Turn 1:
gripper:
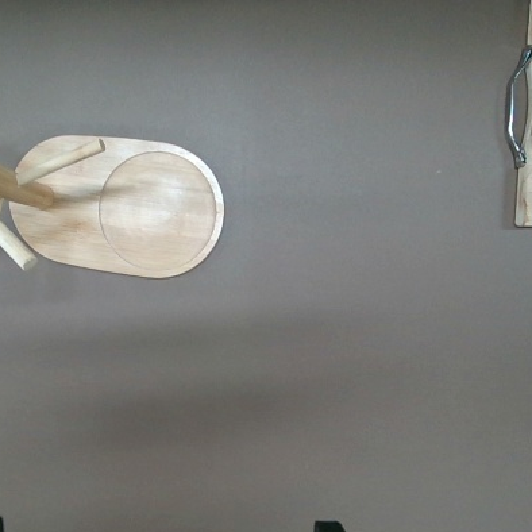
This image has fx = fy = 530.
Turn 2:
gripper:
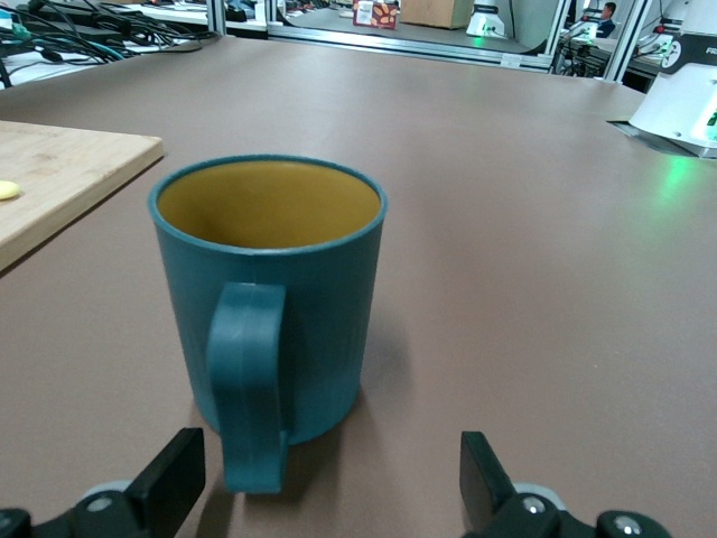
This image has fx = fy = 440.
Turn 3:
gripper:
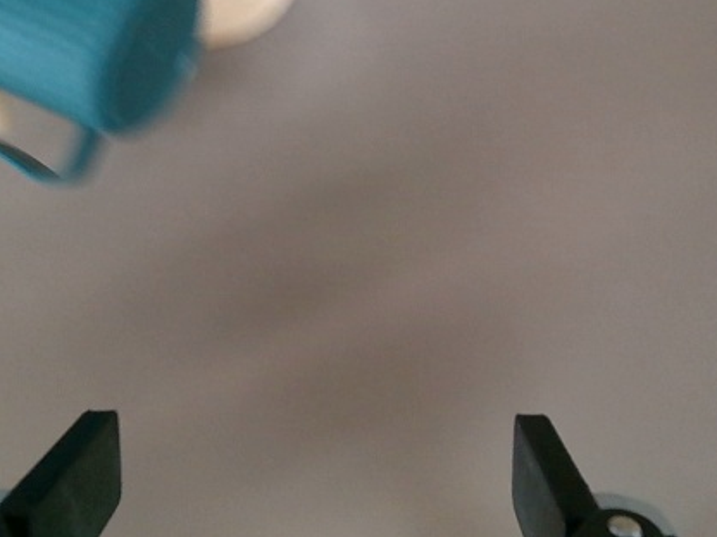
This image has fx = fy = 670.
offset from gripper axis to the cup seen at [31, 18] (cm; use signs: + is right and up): -10.7, 11.0
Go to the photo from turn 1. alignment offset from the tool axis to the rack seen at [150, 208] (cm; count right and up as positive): -3.6, 15.3
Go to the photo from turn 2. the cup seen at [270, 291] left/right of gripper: left
